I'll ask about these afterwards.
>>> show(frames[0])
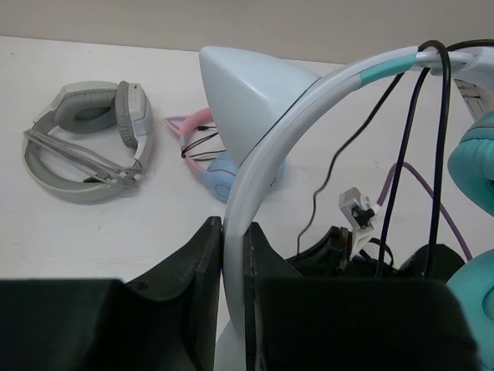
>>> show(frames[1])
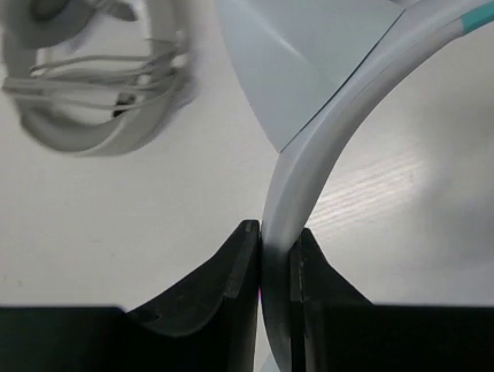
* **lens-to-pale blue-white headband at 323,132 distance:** 116 mm
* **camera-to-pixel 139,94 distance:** 388 mm
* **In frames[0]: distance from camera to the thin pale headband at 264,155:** 121 mm
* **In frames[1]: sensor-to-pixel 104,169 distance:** 470 mm
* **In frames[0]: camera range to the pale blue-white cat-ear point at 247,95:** 123 mm
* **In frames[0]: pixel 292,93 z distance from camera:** 122 mm
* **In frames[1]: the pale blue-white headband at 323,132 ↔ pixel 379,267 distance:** 252 mm
